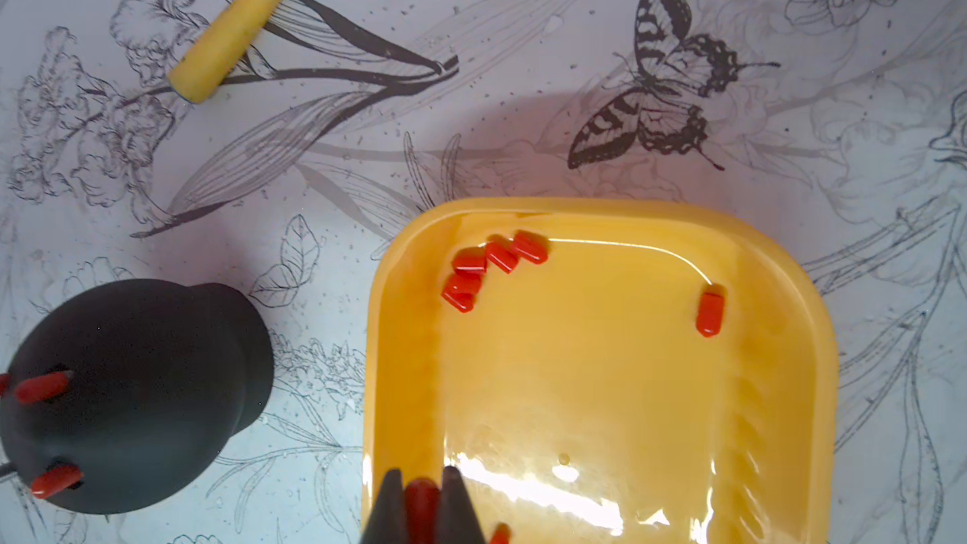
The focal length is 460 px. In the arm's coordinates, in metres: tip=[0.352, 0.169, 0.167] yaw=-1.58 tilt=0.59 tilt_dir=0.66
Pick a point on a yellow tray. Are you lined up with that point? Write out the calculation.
Yellow tray: pixel (577, 372)
Going straight down, the gripper lands at: (535, 339)
Gap right in the picture ~ 0.020 m
Gap up in the picture ~ -0.014 m
Picture right, in the arm's axes = (cos(yaw), sin(yaw)) = (cos(-1.58), sin(-1.58)) = (-0.009, -1.000)
Picture up, in the arm's axes = (-sin(yaw), cos(yaw)) = (1.000, -0.009)
Move = gap right * picture right + gap up * picture up = 0.020 * (-0.009, -1.000) + (-0.014) * (1.000, -0.009) = (-0.014, -0.020) m
Goal = tip + move = (0.352, 0.169) + (-0.014, -0.020) = (0.338, 0.149) m
Length of the move = sqrt((-0.014)**2 + (-0.020)**2) = 0.024 m
Lined up (within 0.02 m)? 0.024 >= 0.02, so no
